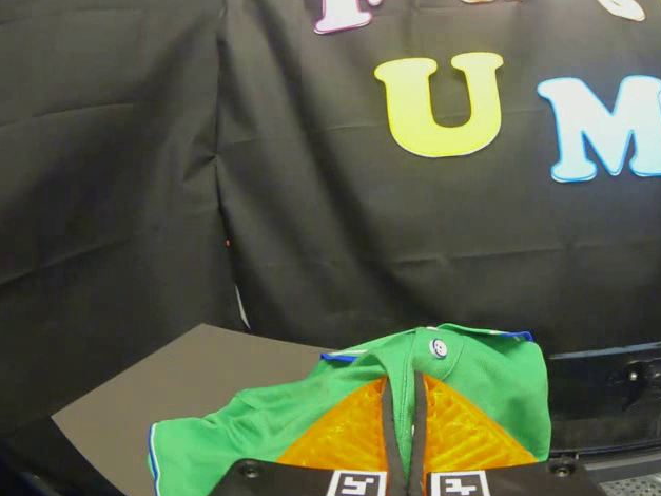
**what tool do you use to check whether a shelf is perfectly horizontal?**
a spirit level

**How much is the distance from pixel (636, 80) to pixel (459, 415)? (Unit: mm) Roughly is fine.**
983mm

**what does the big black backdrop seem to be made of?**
fabric

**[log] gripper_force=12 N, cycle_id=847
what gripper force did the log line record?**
12 n

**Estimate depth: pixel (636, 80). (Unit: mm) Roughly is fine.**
505mm

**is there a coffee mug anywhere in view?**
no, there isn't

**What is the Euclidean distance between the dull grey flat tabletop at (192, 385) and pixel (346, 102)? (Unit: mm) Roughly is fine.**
806mm

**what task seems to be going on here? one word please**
folding

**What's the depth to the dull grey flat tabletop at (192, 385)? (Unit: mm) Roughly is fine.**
326mm

